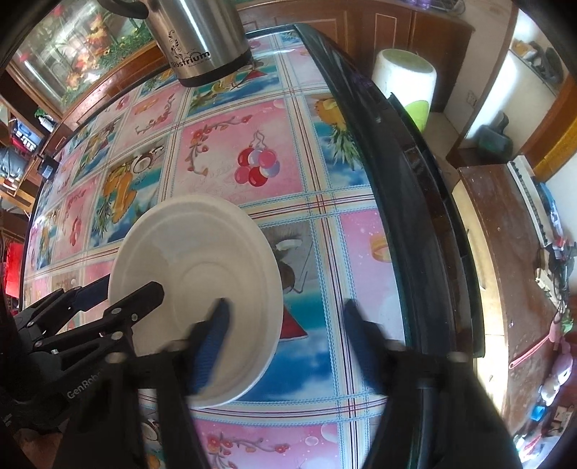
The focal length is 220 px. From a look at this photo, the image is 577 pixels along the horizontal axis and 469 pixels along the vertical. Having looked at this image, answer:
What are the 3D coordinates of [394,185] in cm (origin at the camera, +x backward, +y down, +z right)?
(-15.1, -4.5, 8.3)

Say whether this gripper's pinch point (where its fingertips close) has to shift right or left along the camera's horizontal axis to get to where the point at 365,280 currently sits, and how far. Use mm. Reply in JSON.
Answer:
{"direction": "right", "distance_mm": 51}

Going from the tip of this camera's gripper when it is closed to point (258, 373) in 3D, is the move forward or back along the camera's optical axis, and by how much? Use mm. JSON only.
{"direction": "back", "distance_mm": 35}

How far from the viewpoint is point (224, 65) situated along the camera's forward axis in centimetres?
22.5

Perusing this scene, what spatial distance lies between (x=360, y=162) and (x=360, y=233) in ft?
0.203

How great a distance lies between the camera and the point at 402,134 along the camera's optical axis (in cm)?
17.2

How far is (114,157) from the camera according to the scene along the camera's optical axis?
0.237 meters

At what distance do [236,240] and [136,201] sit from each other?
0.156 meters

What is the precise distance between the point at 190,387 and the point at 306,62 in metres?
0.342

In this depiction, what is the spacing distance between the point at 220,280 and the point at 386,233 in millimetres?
123

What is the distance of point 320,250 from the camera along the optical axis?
150mm

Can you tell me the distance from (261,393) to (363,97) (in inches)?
10.79

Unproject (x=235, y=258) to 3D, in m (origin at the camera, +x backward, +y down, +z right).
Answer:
(-0.150, 0.010, -0.035)

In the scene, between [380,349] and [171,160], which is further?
[171,160]

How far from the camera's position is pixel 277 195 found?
0.550 ft

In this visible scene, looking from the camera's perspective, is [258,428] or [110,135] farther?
[110,135]

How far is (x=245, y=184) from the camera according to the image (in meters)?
0.176

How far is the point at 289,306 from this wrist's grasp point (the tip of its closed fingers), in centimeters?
1.4

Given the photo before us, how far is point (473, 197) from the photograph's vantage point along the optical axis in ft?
1.686

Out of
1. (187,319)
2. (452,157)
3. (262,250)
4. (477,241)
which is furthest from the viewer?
(452,157)

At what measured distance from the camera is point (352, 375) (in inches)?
4.81

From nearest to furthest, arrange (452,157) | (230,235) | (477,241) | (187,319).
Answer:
1. (230,235)
2. (187,319)
3. (477,241)
4. (452,157)

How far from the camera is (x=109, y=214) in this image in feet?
0.659

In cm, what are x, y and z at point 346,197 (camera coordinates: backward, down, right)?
(-15.8, -3.4, 4.5)

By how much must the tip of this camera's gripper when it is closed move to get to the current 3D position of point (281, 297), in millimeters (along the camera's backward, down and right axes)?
(27, -12, -3)

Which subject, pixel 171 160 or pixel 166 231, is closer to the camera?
pixel 166 231

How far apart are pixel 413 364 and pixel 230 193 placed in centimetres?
16.8
